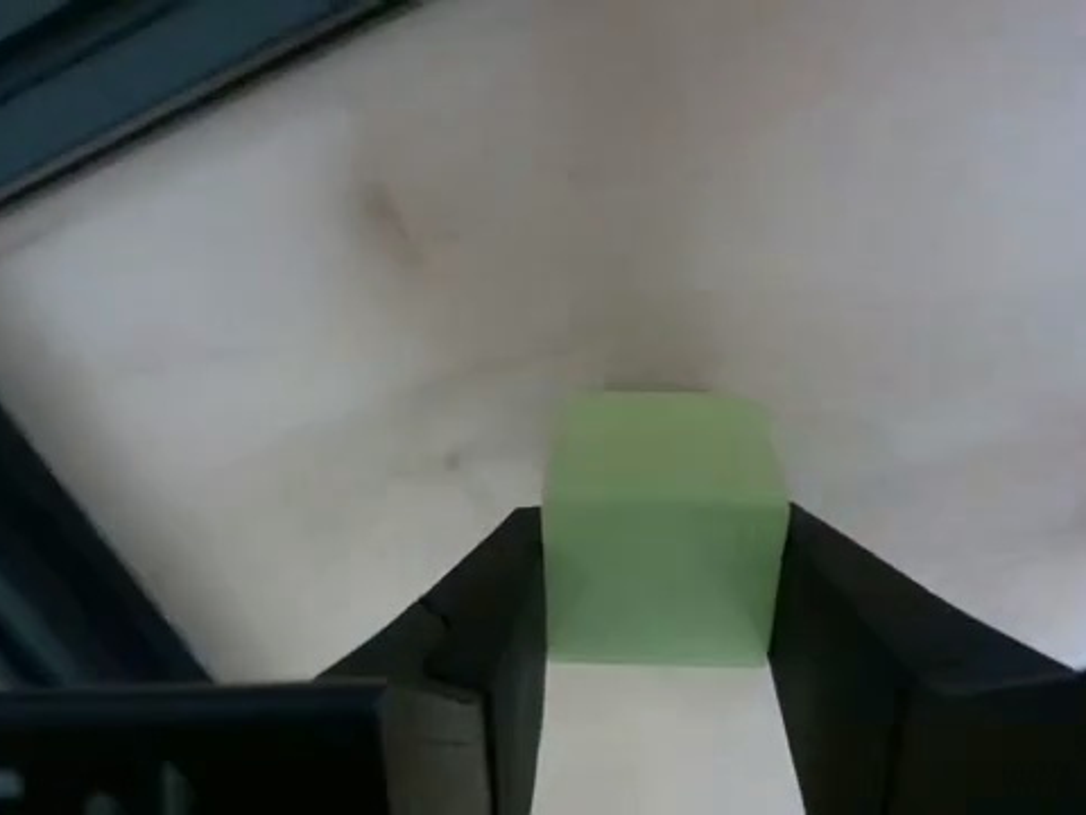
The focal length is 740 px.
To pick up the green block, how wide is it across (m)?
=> 0.030
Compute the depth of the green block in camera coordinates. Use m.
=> 0.092
